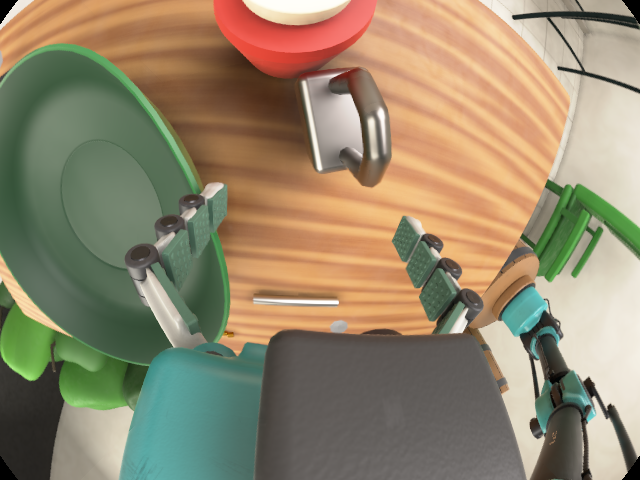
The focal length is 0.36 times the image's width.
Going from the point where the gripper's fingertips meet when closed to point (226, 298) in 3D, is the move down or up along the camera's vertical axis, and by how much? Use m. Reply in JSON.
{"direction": "down", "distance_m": 0.070}

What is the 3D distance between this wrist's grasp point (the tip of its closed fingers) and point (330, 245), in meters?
0.184

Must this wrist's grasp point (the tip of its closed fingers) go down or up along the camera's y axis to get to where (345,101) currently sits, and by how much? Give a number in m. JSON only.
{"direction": "up", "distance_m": 0.092}

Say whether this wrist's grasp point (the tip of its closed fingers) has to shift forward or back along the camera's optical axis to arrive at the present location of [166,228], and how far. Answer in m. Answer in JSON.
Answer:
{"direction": "back", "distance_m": 0.063}

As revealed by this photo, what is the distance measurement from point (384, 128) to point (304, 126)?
0.353 ft

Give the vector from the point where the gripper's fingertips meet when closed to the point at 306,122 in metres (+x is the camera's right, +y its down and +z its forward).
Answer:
(-0.008, -0.077, 0.021)

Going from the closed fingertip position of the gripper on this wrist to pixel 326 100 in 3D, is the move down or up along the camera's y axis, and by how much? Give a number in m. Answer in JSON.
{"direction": "up", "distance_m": 0.091}

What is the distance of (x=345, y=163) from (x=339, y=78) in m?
0.064

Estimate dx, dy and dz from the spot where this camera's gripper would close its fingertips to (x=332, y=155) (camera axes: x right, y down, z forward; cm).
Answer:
(1.3, -5.3, 3.5)

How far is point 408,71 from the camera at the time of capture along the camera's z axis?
20.7 cm

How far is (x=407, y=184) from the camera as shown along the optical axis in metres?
0.292

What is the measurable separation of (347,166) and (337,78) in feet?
0.208

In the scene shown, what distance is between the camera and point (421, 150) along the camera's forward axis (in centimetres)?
26.6

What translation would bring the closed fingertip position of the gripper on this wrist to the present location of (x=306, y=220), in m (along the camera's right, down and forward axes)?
(-0.015, -0.008, 0.153)

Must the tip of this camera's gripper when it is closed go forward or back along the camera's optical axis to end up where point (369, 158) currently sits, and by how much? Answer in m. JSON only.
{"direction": "back", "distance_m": 0.036}

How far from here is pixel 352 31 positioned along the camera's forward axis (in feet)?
0.292

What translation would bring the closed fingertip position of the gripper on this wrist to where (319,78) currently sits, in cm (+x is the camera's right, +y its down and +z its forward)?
(0.3, -10.5, -0.2)

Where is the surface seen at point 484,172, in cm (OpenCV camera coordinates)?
(26.1, -10.7, 29.4)

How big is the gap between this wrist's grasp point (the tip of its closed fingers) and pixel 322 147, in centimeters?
6.6

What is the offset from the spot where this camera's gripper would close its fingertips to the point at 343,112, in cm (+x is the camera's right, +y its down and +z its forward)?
(2.2, -8.4, 1.6)
